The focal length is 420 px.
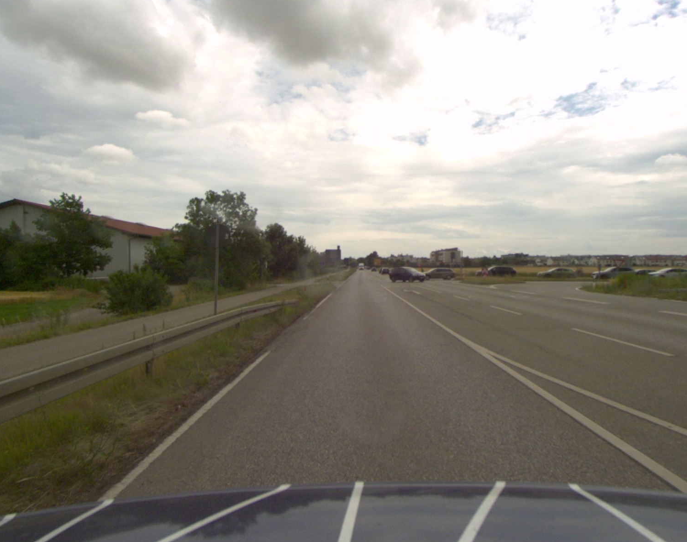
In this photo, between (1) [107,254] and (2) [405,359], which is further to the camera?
(1) [107,254]

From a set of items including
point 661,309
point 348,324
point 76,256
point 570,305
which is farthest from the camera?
point 76,256

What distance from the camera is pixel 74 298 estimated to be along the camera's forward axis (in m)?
31.7

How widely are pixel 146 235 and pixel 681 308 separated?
2144 inches

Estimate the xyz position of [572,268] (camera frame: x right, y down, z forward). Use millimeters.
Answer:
(27515, -253, 48828)

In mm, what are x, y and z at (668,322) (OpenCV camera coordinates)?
(8487, 1348, 10524)

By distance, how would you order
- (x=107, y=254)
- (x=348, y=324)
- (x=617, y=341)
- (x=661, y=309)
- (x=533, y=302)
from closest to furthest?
1. (x=617, y=341)
2. (x=348, y=324)
3. (x=661, y=309)
4. (x=533, y=302)
5. (x=107, y=254)

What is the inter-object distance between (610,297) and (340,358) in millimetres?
16793

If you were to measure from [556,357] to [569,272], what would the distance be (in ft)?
156

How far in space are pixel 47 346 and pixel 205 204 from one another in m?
27.0

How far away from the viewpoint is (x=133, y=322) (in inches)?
616

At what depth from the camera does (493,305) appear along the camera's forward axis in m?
16.5

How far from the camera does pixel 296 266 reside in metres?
67.7

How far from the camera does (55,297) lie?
2999 cm

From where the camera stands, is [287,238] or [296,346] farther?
[287,238]

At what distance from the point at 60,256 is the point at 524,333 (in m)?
40.6

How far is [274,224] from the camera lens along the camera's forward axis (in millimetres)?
60183

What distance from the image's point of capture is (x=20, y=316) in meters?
21.4

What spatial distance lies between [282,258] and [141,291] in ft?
134

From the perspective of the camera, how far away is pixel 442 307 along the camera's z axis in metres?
16.5

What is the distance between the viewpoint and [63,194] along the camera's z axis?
136 ft

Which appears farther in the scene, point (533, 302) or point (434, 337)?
point (533, 302)

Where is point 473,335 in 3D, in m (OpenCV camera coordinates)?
(3.14, 1.54, 9.84)
